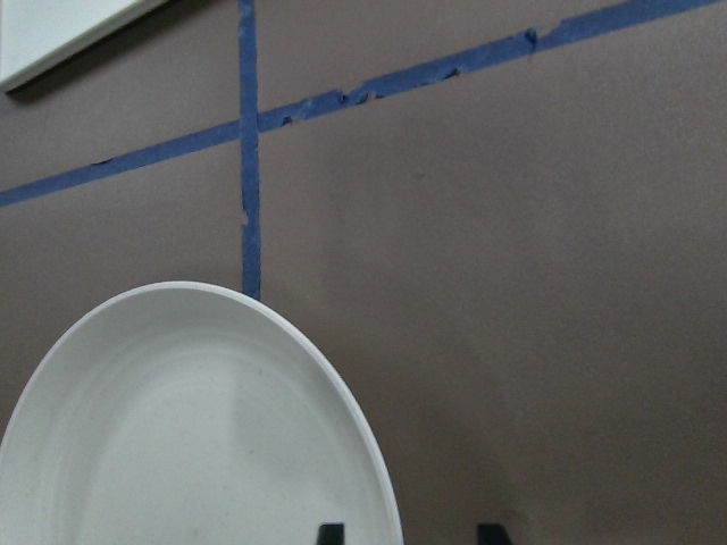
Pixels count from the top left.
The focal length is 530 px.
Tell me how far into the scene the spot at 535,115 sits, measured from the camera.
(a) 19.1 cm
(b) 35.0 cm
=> a
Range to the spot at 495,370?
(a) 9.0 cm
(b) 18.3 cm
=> b
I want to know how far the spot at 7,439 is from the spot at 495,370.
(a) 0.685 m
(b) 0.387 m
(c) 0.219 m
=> c
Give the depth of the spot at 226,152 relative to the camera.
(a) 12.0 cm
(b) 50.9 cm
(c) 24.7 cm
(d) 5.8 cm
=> c
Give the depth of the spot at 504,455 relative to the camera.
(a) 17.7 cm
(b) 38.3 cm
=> a
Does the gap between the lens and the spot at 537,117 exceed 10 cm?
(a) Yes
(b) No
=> a
